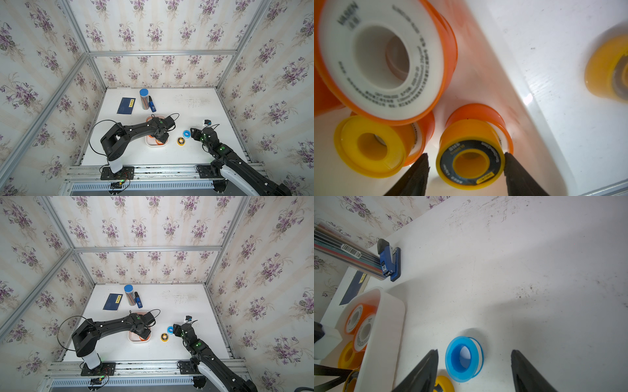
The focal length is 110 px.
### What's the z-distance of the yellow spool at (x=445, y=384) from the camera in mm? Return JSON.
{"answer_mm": 162}

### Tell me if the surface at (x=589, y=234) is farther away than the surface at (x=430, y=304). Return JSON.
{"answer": false}

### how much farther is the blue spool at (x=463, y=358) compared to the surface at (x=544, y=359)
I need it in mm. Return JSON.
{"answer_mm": 38}

